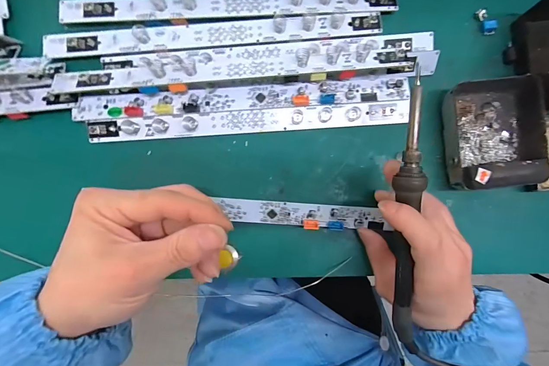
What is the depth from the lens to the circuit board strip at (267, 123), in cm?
26.3
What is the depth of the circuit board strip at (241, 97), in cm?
25.9
